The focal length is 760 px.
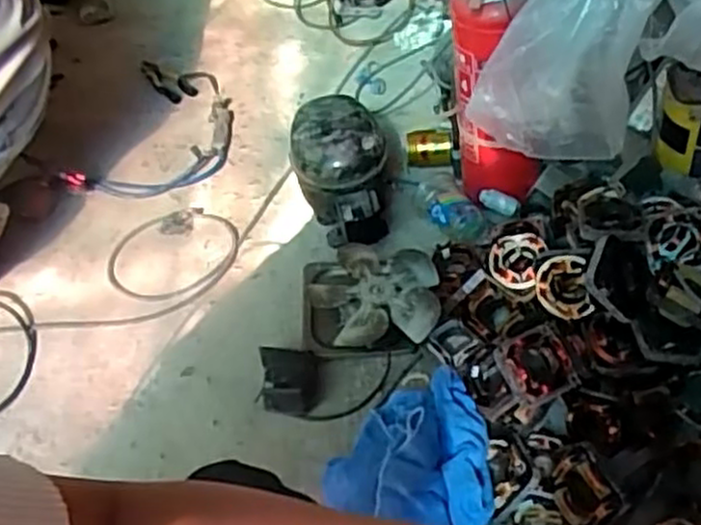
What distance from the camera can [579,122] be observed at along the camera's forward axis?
645mm

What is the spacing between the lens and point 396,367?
3.466 ft

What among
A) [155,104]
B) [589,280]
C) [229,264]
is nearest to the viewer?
[589,280]

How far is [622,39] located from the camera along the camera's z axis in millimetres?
590

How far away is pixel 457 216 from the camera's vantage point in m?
1.16

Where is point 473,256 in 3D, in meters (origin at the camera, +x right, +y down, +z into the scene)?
(0.185, -0.009, 1.133)

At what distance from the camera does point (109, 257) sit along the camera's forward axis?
124.8cm

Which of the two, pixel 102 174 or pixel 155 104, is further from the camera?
pixel 155 104

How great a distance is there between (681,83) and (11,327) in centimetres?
106.3

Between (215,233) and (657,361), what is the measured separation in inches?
28.22

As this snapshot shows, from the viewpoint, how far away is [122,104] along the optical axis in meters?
1.55

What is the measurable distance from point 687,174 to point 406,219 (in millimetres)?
447

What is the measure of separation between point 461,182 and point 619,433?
0.50m

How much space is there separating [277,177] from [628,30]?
32.49 inches

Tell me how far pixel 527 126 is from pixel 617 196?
42.2 cm

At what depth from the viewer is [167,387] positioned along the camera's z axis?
108.4 centimetres

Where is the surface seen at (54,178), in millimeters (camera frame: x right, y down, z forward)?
(-497, -144, 1324)

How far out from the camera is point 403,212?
1.26m

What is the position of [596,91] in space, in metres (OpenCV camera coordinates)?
(0.203, -0.141, 0.608)

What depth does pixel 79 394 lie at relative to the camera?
110.3 cm

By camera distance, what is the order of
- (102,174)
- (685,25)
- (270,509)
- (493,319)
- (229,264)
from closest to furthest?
1. (270,509)
2. (685,25)
3. (493,319)
4. (229,264)
5. (102,174)

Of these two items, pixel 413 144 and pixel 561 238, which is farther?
pixel 413 144

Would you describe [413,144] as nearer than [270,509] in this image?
No
